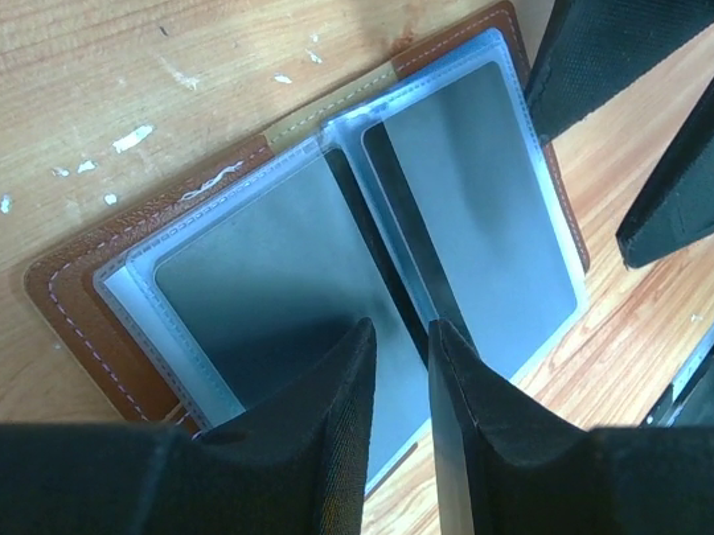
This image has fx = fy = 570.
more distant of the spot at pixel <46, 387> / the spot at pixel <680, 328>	spot at pixel <680, 328>
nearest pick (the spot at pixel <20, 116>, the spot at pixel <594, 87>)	spot at pixel <20, 116>
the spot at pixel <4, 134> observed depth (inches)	4.2
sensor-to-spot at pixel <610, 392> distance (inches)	9.8
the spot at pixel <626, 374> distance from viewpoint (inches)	10.1
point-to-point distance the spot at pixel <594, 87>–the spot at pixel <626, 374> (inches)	5.7
